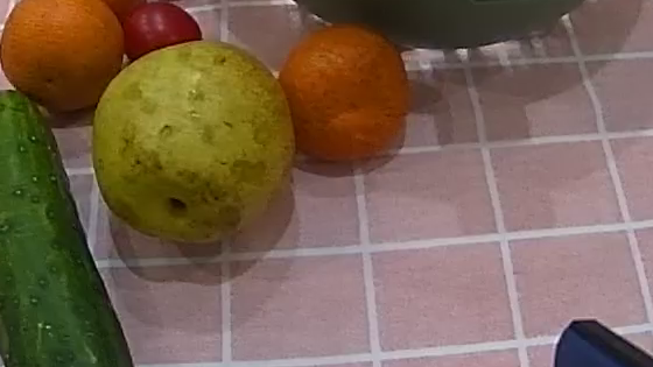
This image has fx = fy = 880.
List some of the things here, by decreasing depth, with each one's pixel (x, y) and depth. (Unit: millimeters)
red round fruit: [149, 27]; 326 mm
orange fruit: [345, 89]; 287 mm
yellow-green round fruit: [191, 142]; 251 mm

